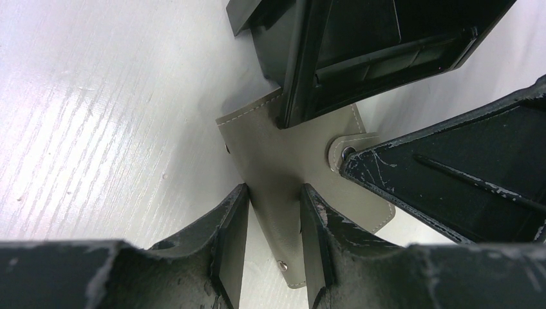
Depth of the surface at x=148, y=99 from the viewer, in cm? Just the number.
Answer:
12.9
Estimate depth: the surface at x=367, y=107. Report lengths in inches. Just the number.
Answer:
6.9
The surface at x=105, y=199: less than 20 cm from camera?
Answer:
yes
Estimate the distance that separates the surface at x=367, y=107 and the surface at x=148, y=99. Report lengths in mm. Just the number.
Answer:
126
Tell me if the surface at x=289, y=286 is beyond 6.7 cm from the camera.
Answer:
yes
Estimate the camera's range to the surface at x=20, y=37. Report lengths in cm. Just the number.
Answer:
11.0
